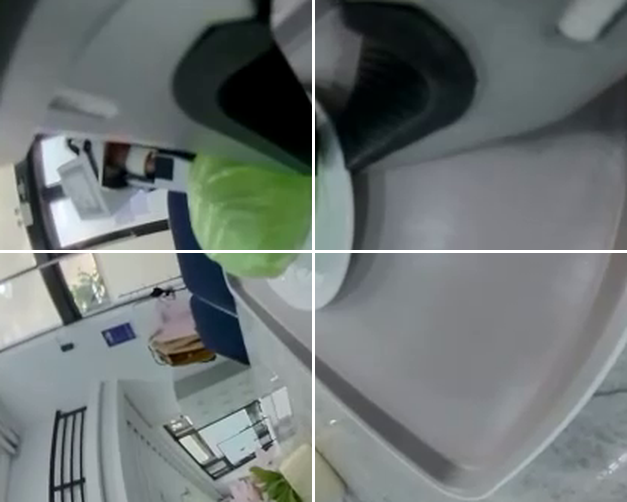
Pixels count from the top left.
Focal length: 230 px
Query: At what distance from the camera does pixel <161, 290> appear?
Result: 2.86 m.
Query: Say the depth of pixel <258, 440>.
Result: 4.30 m.
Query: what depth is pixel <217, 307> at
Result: 0.57 m.
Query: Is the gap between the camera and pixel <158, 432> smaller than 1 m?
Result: No.
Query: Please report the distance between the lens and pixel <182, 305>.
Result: 3.30 m.
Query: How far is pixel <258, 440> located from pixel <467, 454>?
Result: 6.20 m.
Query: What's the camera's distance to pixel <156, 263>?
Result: 3.26 m.
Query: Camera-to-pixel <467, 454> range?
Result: 0.08 m.
